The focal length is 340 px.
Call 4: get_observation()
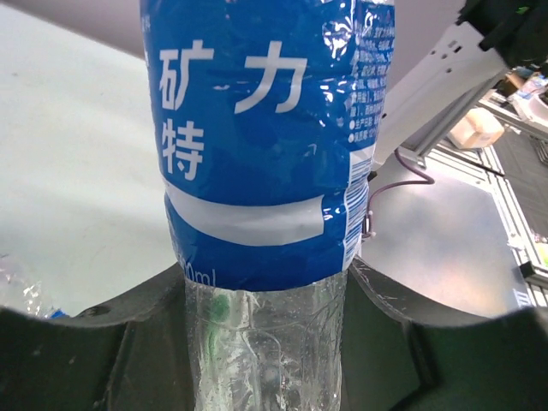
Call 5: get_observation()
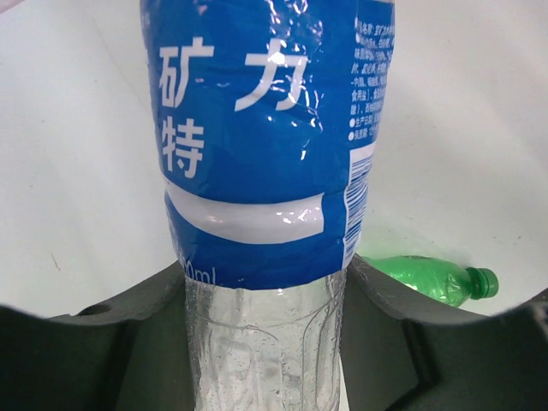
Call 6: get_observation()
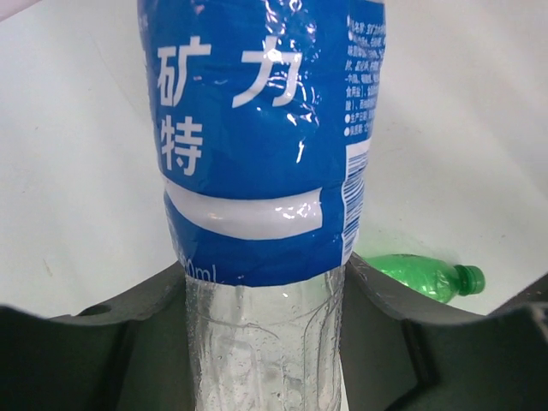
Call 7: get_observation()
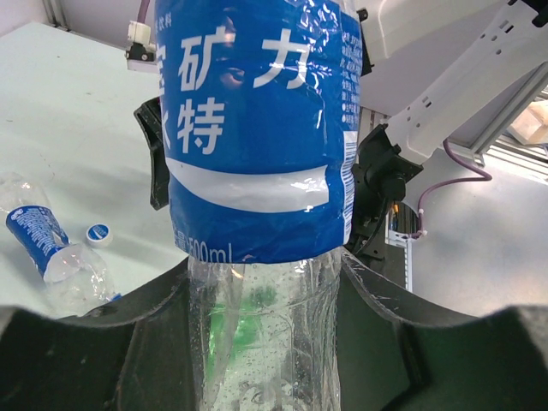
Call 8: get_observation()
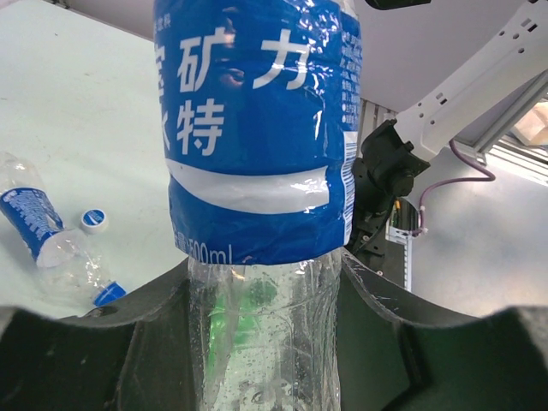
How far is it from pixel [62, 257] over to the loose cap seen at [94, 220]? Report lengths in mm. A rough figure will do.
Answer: The real-world distance between pixel [62, 257] and the loose cap seen at [94, 220] is approximately 78 mm.
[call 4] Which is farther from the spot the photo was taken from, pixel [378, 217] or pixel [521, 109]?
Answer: Of pixel [378, 217] and pixel [521, 109], the more distant from the viewpoint is pixel [521, 109].
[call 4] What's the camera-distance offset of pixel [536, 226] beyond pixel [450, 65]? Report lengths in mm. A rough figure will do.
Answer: The difference in camera distance, pixel [536, 226] minus pixel [450, 65], is 2008 mm.
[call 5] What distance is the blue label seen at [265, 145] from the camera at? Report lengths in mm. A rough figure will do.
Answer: From the lens, the blue label seen at [265, 145] is about 70 mm away.
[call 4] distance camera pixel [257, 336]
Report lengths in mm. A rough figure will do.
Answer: The depth of pixel [257, 336] is 93 mm.
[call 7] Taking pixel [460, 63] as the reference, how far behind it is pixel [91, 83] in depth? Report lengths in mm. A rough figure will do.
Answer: Compared with pixel [460, 63], pixel [91, 83] is farther from the lens by 260 mm.
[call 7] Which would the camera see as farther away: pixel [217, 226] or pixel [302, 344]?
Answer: Measured from the camera, the farther of pixel [217, 226] and pixel [302, 344] is pixel [302, 344].
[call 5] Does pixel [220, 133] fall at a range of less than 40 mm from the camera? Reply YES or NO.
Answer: NO
